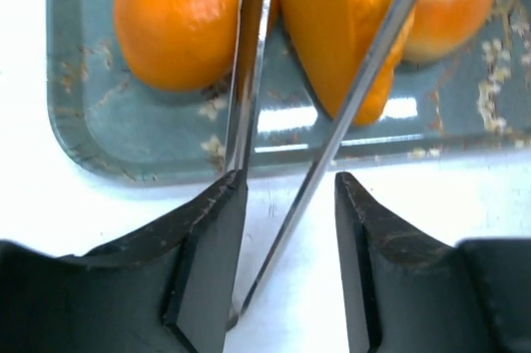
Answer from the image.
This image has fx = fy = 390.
Which side of the donut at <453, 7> do I put my fingers on to slide it farther from the gripper, right or left, in the camera view?

left

Cutting the print down the middle and keeping only the left piece, would you still have most of the donut?

no

If the robot shifts sideways to the camera's right, does it go toward or away from the tray at <513, 90>?

toward

